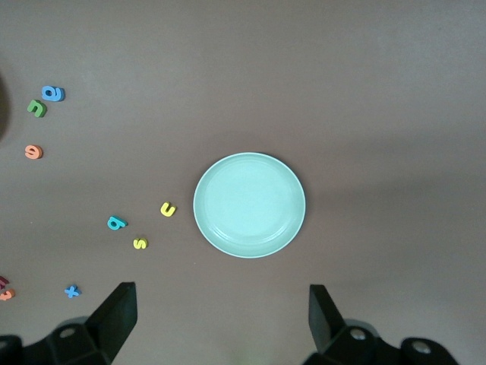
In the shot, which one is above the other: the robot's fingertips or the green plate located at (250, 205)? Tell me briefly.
In the shot, the green plate located at (250, 205) is above the robot's fingertips.
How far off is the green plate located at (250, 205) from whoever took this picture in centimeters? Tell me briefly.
54.1 centimeters.
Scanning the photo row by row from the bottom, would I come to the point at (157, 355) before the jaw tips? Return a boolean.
True.
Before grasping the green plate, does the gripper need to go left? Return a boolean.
False
